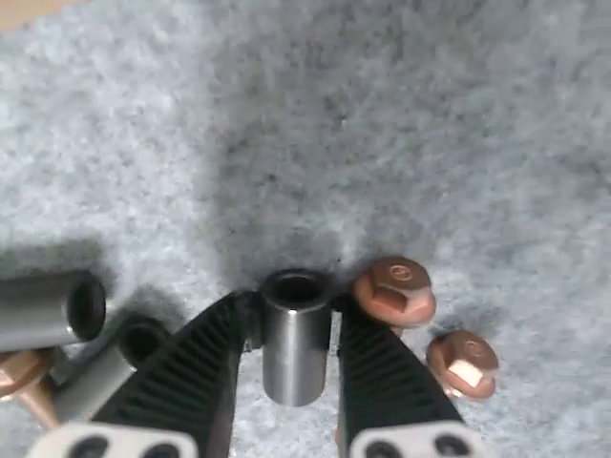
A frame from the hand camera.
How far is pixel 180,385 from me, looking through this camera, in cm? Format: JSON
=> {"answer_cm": 8.8}
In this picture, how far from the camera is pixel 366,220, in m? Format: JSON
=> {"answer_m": 0.111}
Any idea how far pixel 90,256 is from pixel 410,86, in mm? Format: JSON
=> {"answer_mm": 91}
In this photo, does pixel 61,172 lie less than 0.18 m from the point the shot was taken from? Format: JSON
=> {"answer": true}
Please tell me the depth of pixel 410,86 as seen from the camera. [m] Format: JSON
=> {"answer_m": 0.095}
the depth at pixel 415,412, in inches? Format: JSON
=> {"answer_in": 3.3}
